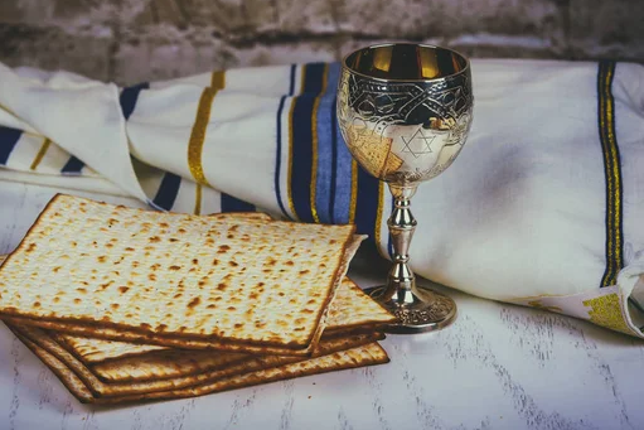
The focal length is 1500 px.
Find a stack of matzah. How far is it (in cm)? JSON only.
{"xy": [178, 302], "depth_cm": 69.2}
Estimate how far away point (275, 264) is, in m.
0.725
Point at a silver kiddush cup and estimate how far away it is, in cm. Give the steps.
Pixel: (405, 149)
Edge pixels: (402, 43), (412, 331)
Size in pixels = sqrt((412 - 402)^2 + (331 - 43)^2) = 288 px
True size ≈ 13.6 cm
Distance from the camera = focal length * true size / size in pixels = 1500 * 13.6 / 288 = 70.8 cm
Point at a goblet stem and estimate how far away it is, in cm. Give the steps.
Pixel: (403, 278)
Edge pixels: (391, 184), (420, 332)
Size in pixels = sqrt((420 - 391)^2 + (332 - 184)^2) = 151 px
True size ≈ 7.5 cm
Distance from the camera = focal length * true size / size in pixels = 1500 * 7.5 / 151 = 74.5 cm
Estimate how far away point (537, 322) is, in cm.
74.9
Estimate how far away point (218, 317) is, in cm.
68.0
